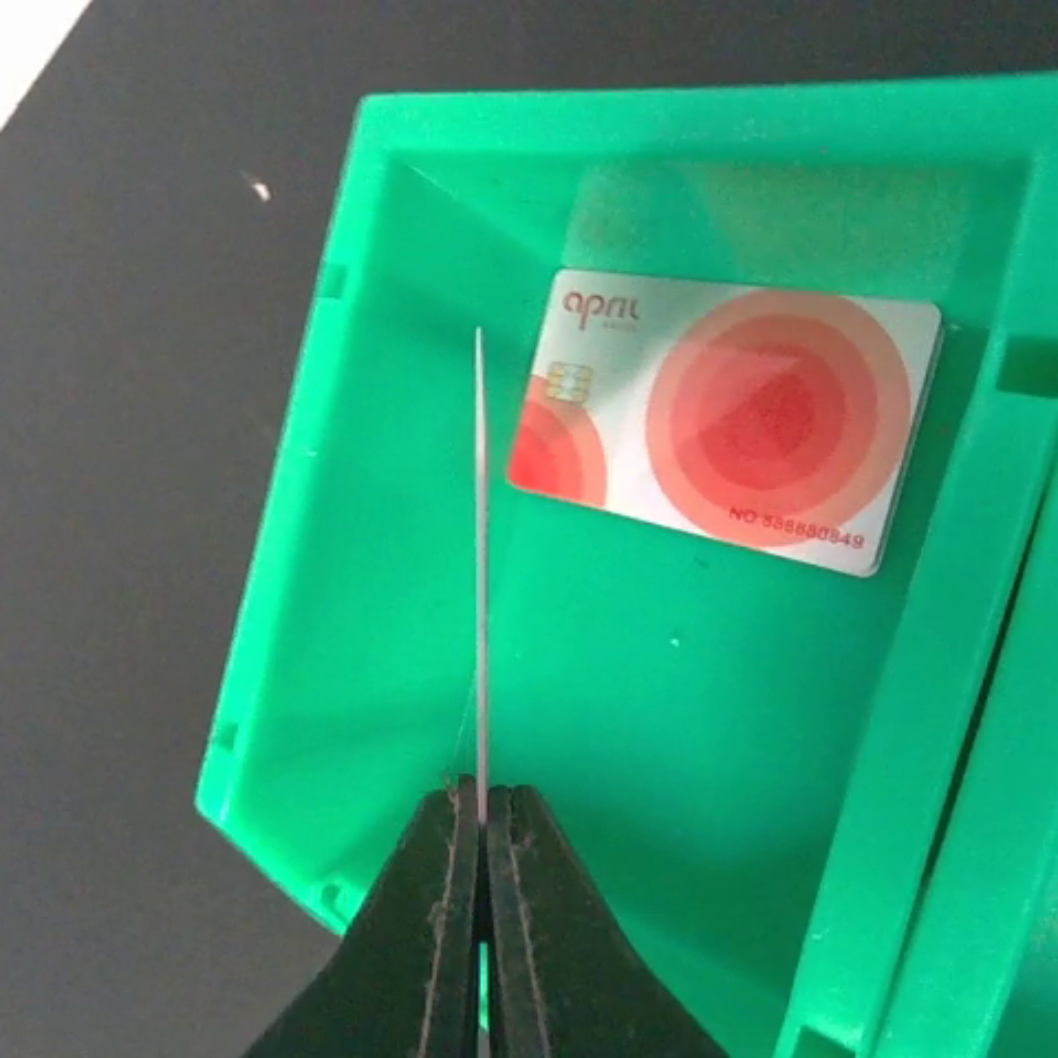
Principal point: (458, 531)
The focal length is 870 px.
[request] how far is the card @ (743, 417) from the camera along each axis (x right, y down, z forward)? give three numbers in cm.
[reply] (6.1, -2.4, 18.5)
